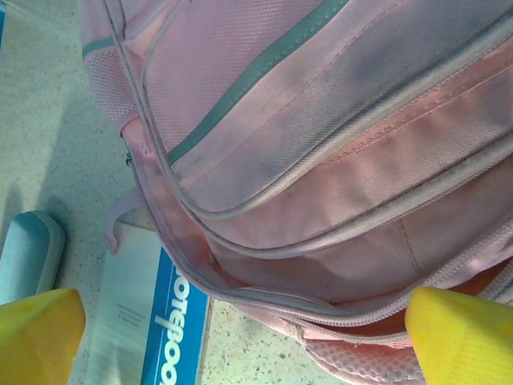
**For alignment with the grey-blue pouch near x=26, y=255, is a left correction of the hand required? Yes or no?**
yes

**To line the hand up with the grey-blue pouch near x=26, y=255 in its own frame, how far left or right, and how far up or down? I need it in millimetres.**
left 235 millimeters, then down 165 millimeters

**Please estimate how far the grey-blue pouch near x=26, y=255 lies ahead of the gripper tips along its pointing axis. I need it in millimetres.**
224 millimeters

